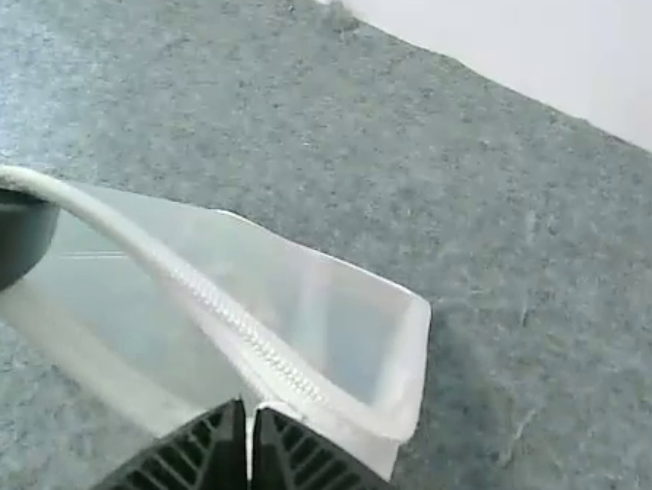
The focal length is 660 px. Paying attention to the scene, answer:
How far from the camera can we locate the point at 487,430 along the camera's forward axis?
29.4 centimetres

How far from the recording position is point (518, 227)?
383mm

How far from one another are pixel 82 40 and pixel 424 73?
27.2cm

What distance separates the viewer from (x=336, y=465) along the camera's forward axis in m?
0.11

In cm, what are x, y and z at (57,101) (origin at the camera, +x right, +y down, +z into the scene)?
(-19.6, -10.5, 48.3)

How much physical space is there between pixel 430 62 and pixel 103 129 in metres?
0.25

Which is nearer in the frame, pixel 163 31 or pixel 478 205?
pixel 478 205

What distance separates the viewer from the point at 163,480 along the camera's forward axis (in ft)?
0.34

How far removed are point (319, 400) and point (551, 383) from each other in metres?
0.20

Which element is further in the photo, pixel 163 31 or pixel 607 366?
pixel 163 31

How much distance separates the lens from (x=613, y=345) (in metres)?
0.32

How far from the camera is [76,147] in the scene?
0.45 meters

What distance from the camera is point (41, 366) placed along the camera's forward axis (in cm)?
32.1

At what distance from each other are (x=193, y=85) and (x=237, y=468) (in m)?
0.42

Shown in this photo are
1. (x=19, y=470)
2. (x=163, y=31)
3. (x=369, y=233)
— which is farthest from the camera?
(x=163, y=31)

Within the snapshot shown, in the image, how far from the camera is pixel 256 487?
0.391 feet

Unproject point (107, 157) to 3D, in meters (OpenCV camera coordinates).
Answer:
(-0.148, -0.059, 0.446)

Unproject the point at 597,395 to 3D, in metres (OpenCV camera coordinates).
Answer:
(0.125, 0.069, 0.306)

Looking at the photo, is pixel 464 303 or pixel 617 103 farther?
pixel 617 103

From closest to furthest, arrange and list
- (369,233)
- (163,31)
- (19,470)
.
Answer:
(19,470) < (369,233) < (163,31)

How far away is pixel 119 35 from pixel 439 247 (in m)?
0.33

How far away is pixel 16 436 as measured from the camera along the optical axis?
0.30 meters

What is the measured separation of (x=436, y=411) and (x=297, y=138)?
0.23 meters
